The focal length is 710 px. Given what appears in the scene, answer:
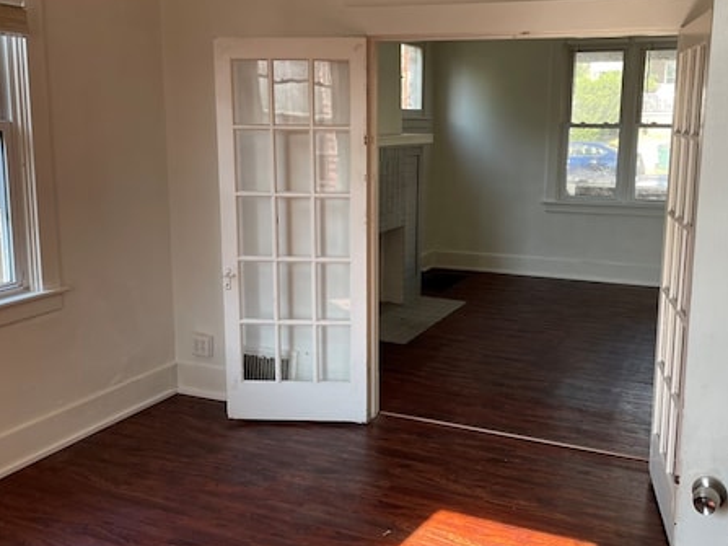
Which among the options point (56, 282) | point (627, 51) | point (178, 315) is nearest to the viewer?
point (56, 282)

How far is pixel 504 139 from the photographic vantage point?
7.29 m

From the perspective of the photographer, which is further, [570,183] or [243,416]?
[570,183]

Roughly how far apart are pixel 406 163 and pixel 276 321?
113 inches

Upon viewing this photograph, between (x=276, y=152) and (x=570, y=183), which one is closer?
(x=276, y=152)

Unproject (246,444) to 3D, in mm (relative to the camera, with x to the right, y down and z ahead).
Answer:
(-584, 856, 3638)

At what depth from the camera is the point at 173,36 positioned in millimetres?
3914

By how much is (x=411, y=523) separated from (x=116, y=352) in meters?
1.89

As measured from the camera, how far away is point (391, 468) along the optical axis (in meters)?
3.36

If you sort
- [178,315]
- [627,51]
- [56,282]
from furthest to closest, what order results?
[627,51] → [178,315] → [56,282]

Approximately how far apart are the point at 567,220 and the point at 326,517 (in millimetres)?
4986

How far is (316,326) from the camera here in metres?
3.82

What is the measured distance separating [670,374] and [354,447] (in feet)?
5.11

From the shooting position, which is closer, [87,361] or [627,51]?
[87,361]

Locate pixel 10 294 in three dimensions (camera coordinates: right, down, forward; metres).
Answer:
(-1.58, 0.09, 3.30)

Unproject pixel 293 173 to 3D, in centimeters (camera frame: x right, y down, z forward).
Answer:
(-36, -52, 372)

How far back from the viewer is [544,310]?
6.05 metres

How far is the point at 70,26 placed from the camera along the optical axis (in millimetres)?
3398

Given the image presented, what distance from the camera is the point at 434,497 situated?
3094 mm

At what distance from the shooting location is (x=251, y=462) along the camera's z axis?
345 cm

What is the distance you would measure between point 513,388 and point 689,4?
2379 millimetres

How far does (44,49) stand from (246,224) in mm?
1254

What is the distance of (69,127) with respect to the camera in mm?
3439
